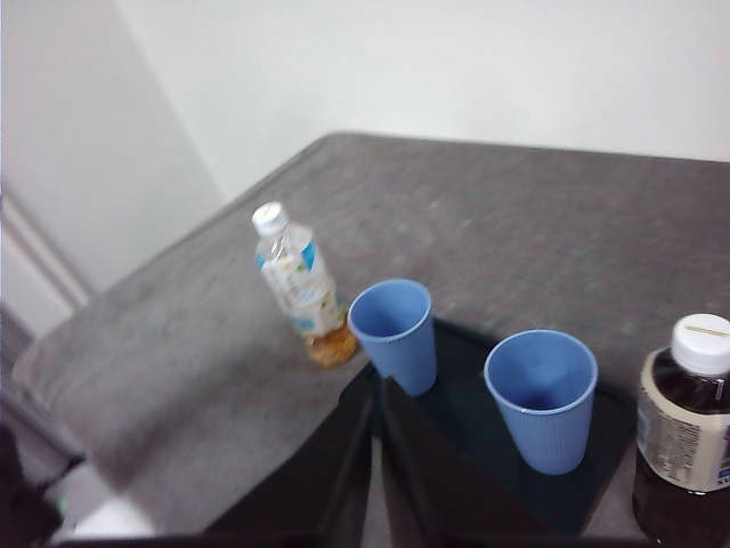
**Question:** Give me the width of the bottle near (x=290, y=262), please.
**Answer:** 2.2 in wide.

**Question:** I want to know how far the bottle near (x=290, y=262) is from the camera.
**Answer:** About 19.5 in.

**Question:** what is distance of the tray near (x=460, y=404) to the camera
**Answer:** Somewhere near 20.2 in.

